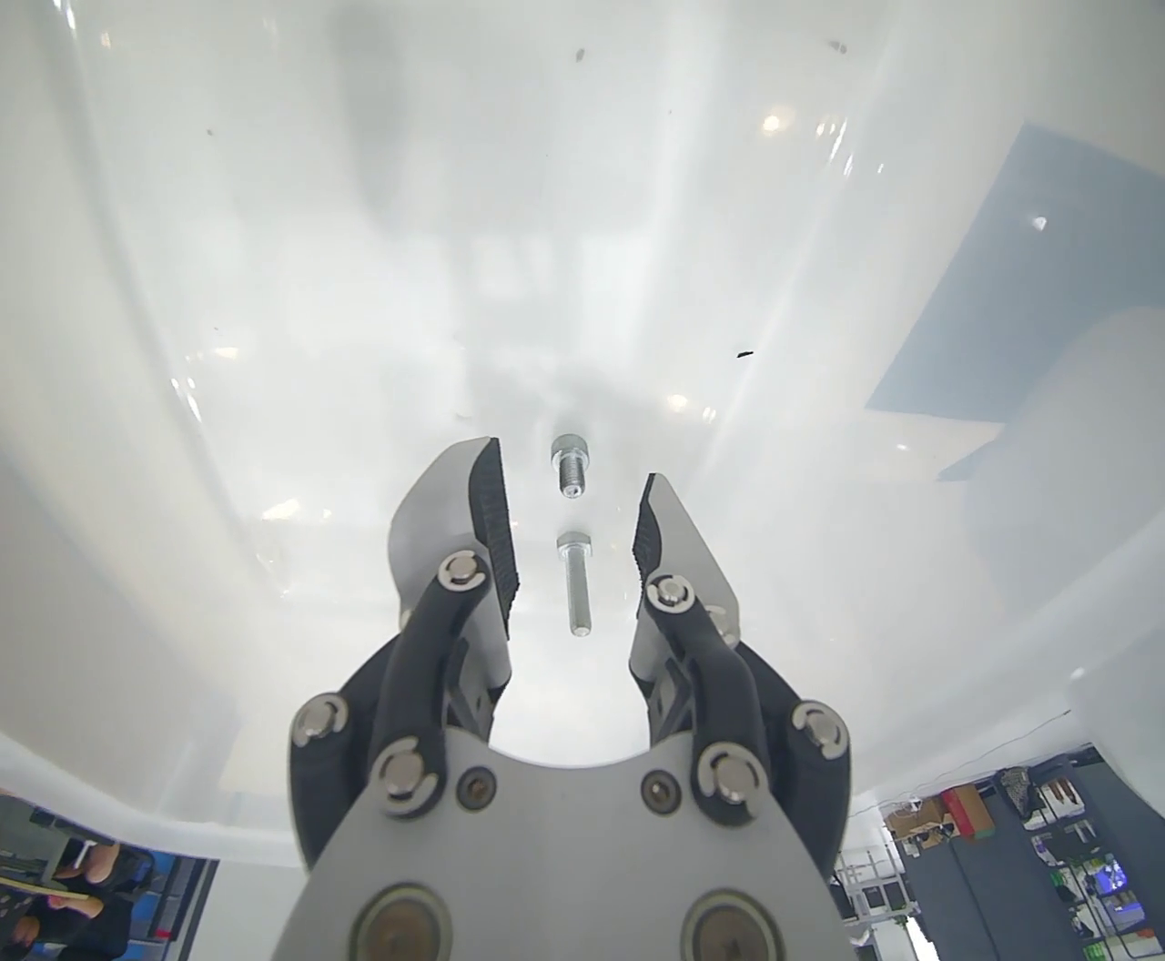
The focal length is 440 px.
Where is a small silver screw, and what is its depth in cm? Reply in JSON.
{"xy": [568, 451], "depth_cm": 14.3}
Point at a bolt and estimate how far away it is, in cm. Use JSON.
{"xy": [572, 545], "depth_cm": 17.3}
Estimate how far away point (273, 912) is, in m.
0.585
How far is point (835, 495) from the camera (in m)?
0.168
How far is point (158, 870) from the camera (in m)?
3.201
